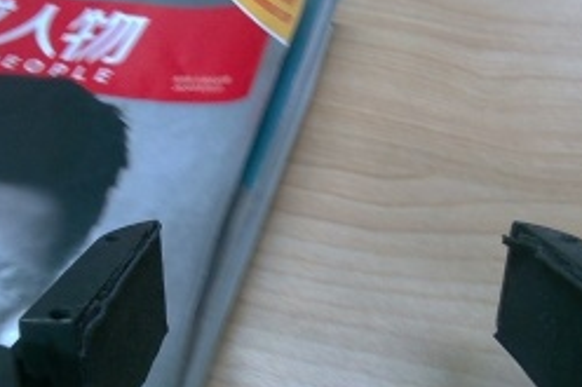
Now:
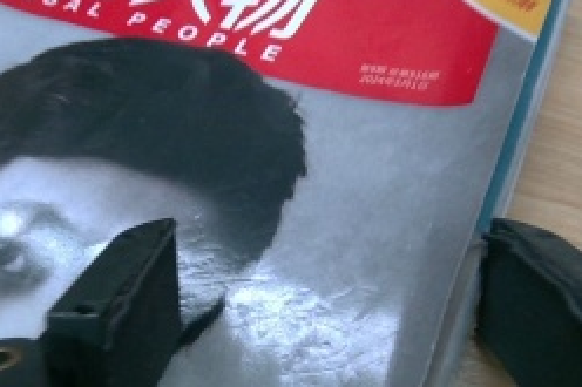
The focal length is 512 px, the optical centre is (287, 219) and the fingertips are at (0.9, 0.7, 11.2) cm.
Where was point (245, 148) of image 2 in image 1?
[81, 152]
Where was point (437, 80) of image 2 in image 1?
[227, 83]
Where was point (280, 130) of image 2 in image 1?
[108, 135]
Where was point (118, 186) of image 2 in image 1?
out of view
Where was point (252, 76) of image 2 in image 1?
[87, 95]
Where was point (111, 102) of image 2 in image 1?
out of view
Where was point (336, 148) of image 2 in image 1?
[152, 143]
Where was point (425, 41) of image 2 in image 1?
[221, 53]
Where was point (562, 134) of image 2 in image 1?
[336, 117]
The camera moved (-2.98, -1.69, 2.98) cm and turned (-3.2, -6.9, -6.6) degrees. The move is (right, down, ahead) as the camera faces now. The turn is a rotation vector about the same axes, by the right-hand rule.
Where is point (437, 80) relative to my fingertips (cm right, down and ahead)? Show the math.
Same point in image 1: (227, 83)
Lens distortion: small
Corrected for the turn = (227, 83) rotated by (3.2, 6.9, 6.6) degrees = (306, 50)
Parallax in x = 306 - 437 = -131 px
Pixels from centre = 306 - 287 = 19 px
Depth = (focal length * move right - pixels from centre * move ahead) / parallax = (512 * (-2.98) - 19 * 2.98) / (-131) = (-1525.76 - 56.62) / (-131) = -1582.38 / (-131) = 12.1 cm
Right of the camera = (x - centre x) * depth / focal length = (437 - 287) * 12.1 / 512 = 3.5 cm
Down from the camera = (y - centre y) * depth / focal length = (80 - 219) * 12.1 / 512 = -3.3 cm
From the fingertips = (right, down, depth) - fingertips = (3.5, -3.3, 12.1) - (0.9, 0.7, 11.2) = (2.6, -4.0, 0.9) cm
Would the fingertips close on that exact spot? no
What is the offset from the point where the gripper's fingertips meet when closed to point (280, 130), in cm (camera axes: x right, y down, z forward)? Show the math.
Same point in image 1: (108, 135)
Lens distortion: small
Corrected for the turn = (108, 135) rotated by (3.2, 6.9, 6.6) degrees = (185, 92)
Parallax in x = 185 - 280 = -95 px
Pixels from centre = 185 - 287 = -102 px
Depth = (focal length * move right - pixels from centre * move ahead) / parallax = (512 * (-2.98) - (-102) * 2.98) / (-95) = (-1525.76 - (-303.96)) / (-95) = -1221.8 / (-95) = 12.9 cm
Right of the camera = (x - centre x) * depth / focal length = (280 - 287) * 12.9 / 512 = -0.2 cm
Down from the camera = (y - centre y) * depth / focal length = (130 - 219) * 12.9 / 512 = -2.2 cm
From the fingertips = (right, down, depth) - fingertips = (-0.2, -2.2, 12.9) - (0.9, 0.7, 11.2) = (-1.1, -2.9, 1.7) cm
Would the fingertips close on that exact spot? no
